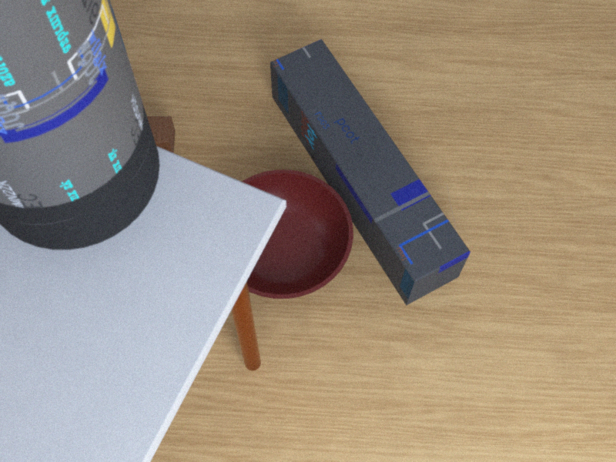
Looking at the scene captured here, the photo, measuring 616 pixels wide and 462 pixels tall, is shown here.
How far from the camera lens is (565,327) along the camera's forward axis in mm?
543

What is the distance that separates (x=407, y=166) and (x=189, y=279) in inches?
9.83

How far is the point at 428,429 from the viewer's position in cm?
51.3

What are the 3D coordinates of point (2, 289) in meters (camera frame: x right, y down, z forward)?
(-0.125, 0.024, 0.328)

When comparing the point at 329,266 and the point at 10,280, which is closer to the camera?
the point at 10,280

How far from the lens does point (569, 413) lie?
1.700ft

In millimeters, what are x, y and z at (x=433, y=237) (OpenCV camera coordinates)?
(81, 4, 519)

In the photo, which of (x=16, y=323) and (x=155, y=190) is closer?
(x=16, y=323)

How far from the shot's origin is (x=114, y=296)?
0.327m

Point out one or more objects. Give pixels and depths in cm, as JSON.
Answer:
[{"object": "bowl", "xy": [301, 236], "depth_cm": 56.5}]

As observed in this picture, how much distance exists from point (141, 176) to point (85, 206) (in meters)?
0.028

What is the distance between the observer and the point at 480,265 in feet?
1.842

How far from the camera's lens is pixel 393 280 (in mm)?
549

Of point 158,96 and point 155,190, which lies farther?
point 158,96

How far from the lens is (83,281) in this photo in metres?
0.330

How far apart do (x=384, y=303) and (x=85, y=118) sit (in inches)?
12.66

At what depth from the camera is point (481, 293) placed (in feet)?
1.813

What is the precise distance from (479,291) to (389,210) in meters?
0.089
